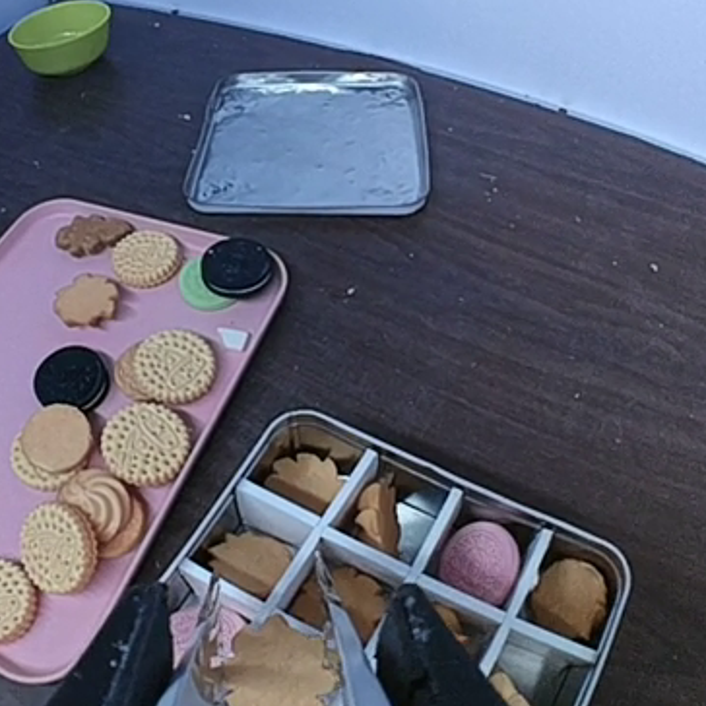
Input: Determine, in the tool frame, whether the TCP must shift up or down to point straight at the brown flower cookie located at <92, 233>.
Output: For pointing at the brown flower cookie located at <92, 233>, the required vertical shift in the gripper frame is down.
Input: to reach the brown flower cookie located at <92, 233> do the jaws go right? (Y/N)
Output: N
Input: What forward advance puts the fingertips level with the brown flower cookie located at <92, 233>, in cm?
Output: Only counting the approach direction, the brown flower cookie located at <92, 233> is forward of the fingertip plane by 37.2 cm.
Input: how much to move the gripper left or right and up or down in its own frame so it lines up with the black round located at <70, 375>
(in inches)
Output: Aligning the claw with the black round located at <70, 375> in the tool frame takes 4.6 in to the left and 5.0 in down.
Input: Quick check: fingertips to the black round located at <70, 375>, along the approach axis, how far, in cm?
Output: The forward offset of the black round located at <70, 375> from the gripper's fingertips along the gripper's axis is 25.8 cm.
